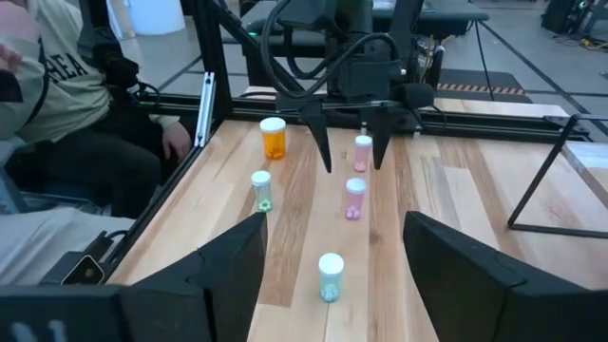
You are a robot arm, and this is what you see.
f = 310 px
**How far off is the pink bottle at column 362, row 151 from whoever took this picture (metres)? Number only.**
0.516

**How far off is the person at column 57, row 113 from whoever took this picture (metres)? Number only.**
0.782

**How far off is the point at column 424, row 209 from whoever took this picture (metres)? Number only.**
0.472

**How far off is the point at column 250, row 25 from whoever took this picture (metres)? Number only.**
0.964

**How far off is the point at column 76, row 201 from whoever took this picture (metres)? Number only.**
1.001

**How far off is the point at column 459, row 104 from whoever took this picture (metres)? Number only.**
0.740

